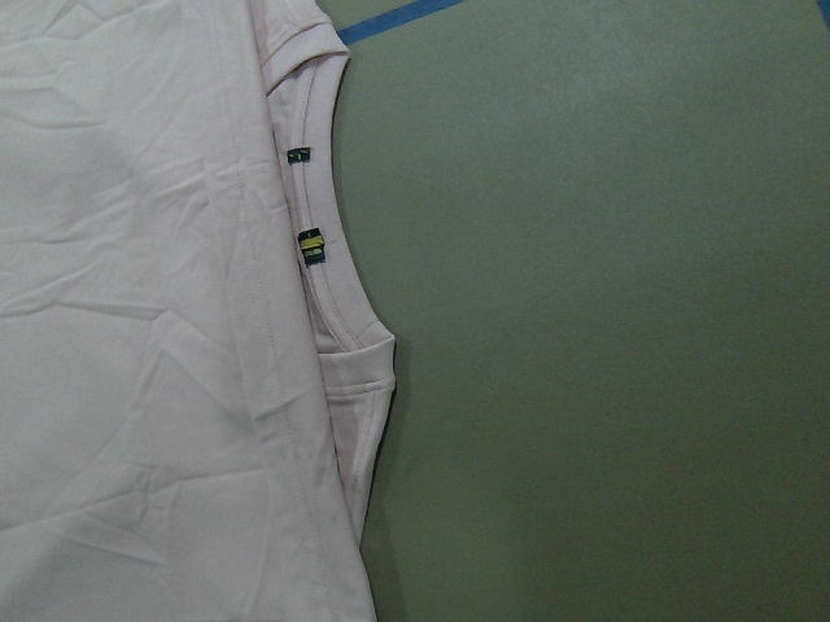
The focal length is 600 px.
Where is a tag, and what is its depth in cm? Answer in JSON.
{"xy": [313, 245], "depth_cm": 30.3}
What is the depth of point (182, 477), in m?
0.304
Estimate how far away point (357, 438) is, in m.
0.285
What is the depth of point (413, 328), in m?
0.287
